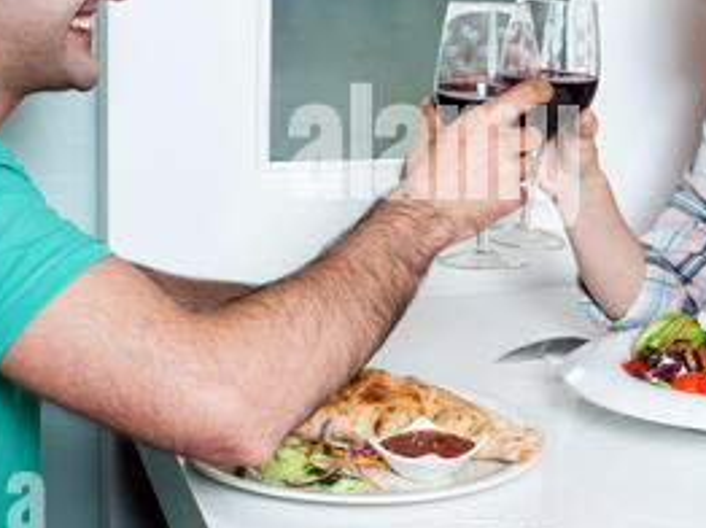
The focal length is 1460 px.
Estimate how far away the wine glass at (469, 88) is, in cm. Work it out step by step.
Opposite edges: (474, 0), (480, 269)
Real span across the line of sight ≈ 22.4 cm
Span in pixels = √((480 - 474)² + (269 - 0)²) = 269 px
Depth = focal length × real span / span in pixels = 1460 × 22.4 / 269 = 121.6 cm
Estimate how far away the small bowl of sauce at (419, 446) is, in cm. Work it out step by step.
Opposite edges: (372, 439), (458, 473)
Real span across the line of sight ≈ 7.0 cm
Span in pixels = √((458 - 372)² + (473 - 439)²) = 92 px
Depth = focal length × real span / span in pixels = 1460 × 7.0 / 92 = 111.1 cm
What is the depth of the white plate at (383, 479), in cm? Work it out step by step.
Opposite edges: (234, 490), (530, 415)
Real span across the line of sight ≈ 22.5 cm
Span in pixels = √((530 - 234)² + (490 - 415)²) = 305 px
Depth = focal length × real span / span in pixels = 1460 × 22.5 / 305 = 107.7 cm
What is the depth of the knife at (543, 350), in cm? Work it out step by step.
Opposite edges: (504, 352), (586, 344)
Real span across the line of sight ≈ 8.3 cm
Span in pixels = √((586 - 504)² + (352 - 344)²) = 82 px
Depth = focal length × real span / span in pixels = 1460 × 8.3 / 82 = 147.8 cm
